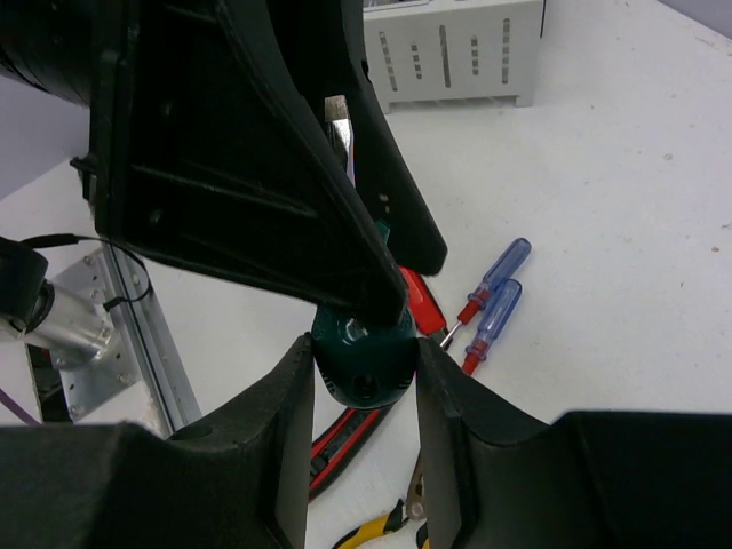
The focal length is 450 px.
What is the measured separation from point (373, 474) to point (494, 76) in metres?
0.418

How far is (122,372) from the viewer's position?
48.3 cm

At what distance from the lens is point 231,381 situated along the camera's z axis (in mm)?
458

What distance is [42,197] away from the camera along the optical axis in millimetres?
633

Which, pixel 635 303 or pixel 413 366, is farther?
pixel 635 303

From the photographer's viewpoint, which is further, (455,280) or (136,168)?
(455,280)

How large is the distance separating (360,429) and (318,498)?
2.78 inches

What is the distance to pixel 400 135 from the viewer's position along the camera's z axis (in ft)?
1.780

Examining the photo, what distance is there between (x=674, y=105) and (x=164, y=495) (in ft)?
1.919

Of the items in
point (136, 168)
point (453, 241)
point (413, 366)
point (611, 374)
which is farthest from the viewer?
point (453, 241)

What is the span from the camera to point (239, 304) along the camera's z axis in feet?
1.620

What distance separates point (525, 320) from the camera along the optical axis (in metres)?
0.414

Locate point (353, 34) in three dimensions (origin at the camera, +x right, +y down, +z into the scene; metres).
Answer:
(-0.006, -0.089, 0.164)

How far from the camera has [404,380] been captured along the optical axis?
14.3 centimetres

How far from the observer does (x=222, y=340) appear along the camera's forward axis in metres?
0.481

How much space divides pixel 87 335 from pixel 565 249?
50.5 cm

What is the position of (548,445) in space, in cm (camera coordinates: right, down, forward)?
(1.6, 1.6, 4.1)
